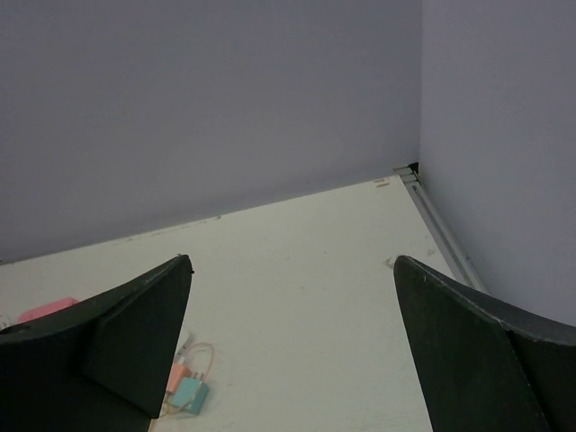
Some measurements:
depth of the spot at (459, 110)
Use a full sentence.
The estimated depth of the spot at (459, 110) from the camera is 59.3 cm.
Of the two, the spot at (405, 18) and the spot at (76, 249), which is closest to the camera? Use a full sentence.
The spot at (405, 18) and the spot at (76, 249) differ in depth, and the closer of them is the spot at (405, 18).
From this vantage point, how far off is the spot at (222, 379)? Use a full sentence.
In camera coordinates, the spot at (222, 379) has a depth of 56.3 cm.
depth of the spot at (88, 54)
Use a full sentence.
The distance between the lens and the spot at (88, 54) is 63.5 cm.
How far back from the lens is the spot at (266, 111)? Use a full sentence.
The spot at (266, 111) appears at a camera distance of 74.0 cm.
